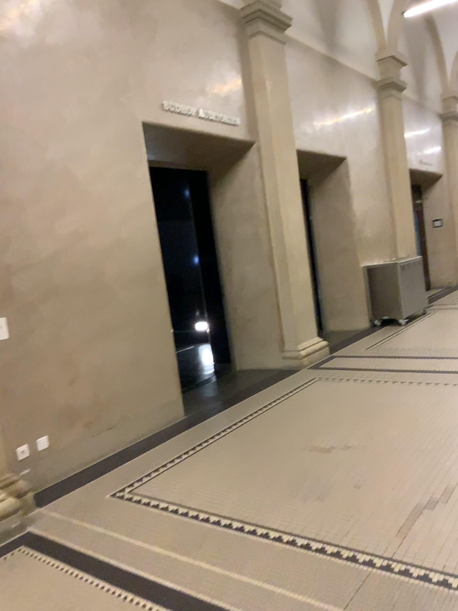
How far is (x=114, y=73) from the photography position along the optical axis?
434cm

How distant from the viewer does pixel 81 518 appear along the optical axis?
3012mm

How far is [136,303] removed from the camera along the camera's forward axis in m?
4.42

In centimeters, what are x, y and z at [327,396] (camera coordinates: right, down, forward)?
(93, 91, 477)

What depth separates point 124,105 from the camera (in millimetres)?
4422

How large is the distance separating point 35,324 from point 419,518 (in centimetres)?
272

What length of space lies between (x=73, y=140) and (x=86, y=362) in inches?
68.3

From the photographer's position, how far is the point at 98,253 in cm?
411

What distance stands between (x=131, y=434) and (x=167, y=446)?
0.42 m

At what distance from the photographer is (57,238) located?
3807 mm

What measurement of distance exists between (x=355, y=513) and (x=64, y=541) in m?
1.57

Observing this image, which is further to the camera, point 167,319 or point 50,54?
point 167,319

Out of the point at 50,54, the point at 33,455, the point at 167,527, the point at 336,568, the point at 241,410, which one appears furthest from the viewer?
the point at 241,410

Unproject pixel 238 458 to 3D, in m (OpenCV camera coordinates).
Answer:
(0.08, 1.14, 3.63)

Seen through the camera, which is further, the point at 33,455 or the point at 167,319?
the point at 167,319

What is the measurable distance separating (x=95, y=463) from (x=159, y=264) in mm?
1878

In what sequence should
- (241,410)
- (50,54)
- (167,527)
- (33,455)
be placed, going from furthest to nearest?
(241,410) → (50,54) → (33,455) → (167,527)

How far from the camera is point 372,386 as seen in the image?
4883 millimetres

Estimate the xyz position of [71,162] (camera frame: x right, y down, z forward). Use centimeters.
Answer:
(-121, -106, 395)

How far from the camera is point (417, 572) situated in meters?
2.14

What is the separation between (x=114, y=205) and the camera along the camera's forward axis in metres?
4.28

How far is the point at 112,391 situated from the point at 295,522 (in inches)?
79.9

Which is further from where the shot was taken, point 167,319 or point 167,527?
point 167,319
